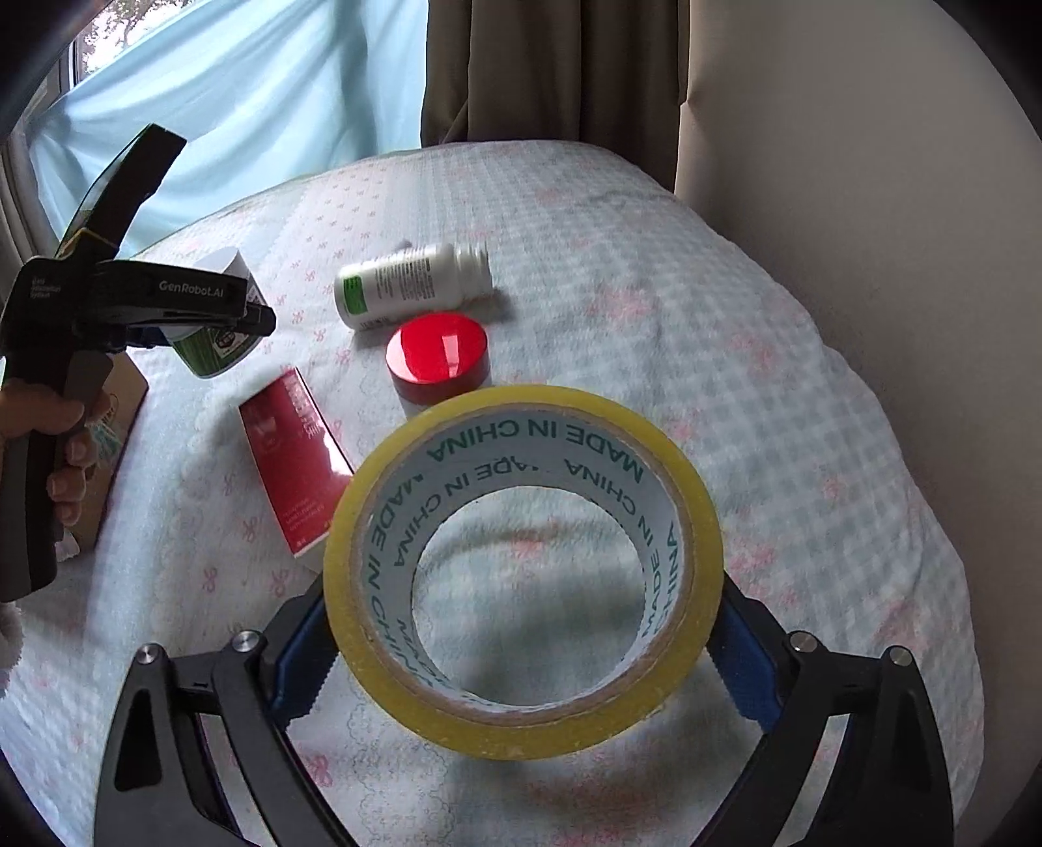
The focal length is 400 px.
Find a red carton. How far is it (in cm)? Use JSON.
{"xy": [305, 474], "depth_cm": 15.4}
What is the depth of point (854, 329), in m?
0.345
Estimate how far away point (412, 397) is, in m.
0.190
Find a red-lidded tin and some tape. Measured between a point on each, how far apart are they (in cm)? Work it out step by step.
Red-lidded tin: at (436, 354), depth ≈ 18.9 cm
Tape: at (482, 442), depth ≈ 11.2 cm
Gap across the image ≈ 5.4 cm
Depth gap = 18.9 − 11.2 = 7.7 cm
Distance = √(gap across the image² + depth gap²) = √(5.4² + 7.7²) = 9.4 cm
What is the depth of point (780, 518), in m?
0.169
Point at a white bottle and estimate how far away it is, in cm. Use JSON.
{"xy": [407, 283], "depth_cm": 23.3}
